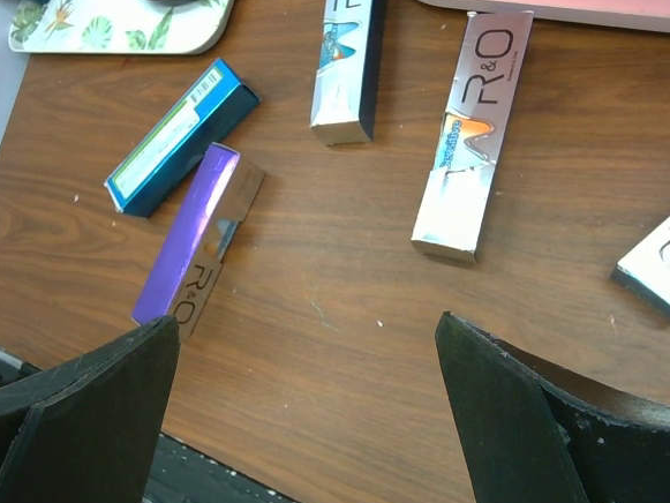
Is the straight-line separation between the purple carton at <227, 180> and the gripper's fingertips more than 6.3 inches? Reply YES or NO.
Answer: YES
Would translating the gripper in the image's +x direction increase its horizontal distance from the teal-blue carton at <217, 103>? Reply YES or NO.
Answer: YES
Relative to where the purple carton at <227, 180> is in the frame, is the teal-blue carton at <217, 103> up or down?
Answer: up
